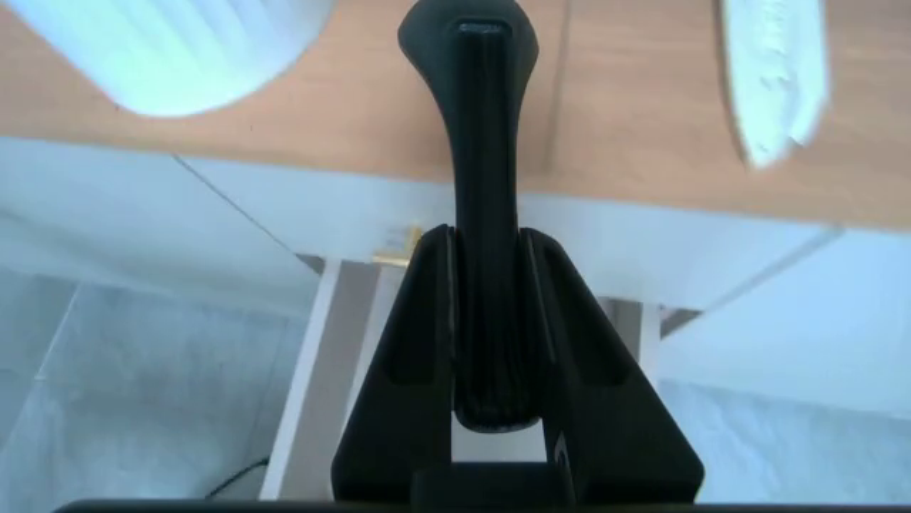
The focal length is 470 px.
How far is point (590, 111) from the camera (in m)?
0.233
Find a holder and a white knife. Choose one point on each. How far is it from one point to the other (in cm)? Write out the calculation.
Holder: pixel (171, 50), depth ≈ 21.9 cm
White knife: pixel (769, 73), depth ≈ 21.8 cm
Gap in the image plane ≈ 28.2 cm
Depth gap = 21.9 − 21.8 = 0.1 cm
Distance = √(gap in the image plane² + depth gap²) = √(28.2² + 0.1²) = 28.2 cm
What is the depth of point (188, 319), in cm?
107.1
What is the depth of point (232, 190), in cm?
32.9
